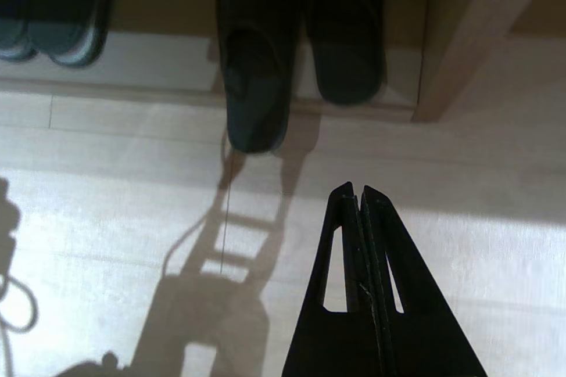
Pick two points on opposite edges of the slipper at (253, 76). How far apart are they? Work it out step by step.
Actual span ≈ 8.9 cm
Edge pixels: (222, 76), (291, 76)
Span in pixels = 291 - 222 = 69 px
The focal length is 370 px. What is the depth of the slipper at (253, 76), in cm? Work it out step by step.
Depth = focal length × actual span / span in pixels = 370 × 8.9 / 69 = 47.7 cm
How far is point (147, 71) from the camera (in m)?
0.493
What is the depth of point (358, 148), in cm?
53.7
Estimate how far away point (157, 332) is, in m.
0.562
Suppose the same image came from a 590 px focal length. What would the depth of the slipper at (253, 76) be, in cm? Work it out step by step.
Depth = focal length × actual span / span in pixels = 590 × 8.9 / 69 = 76.1 cm
